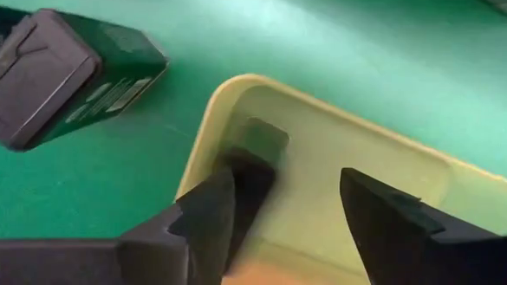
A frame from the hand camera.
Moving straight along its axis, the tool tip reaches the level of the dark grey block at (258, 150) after 8.8 cm.
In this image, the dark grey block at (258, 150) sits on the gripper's left.
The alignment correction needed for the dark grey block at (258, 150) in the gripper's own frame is 1.4 cm left and 2.8 cm down.
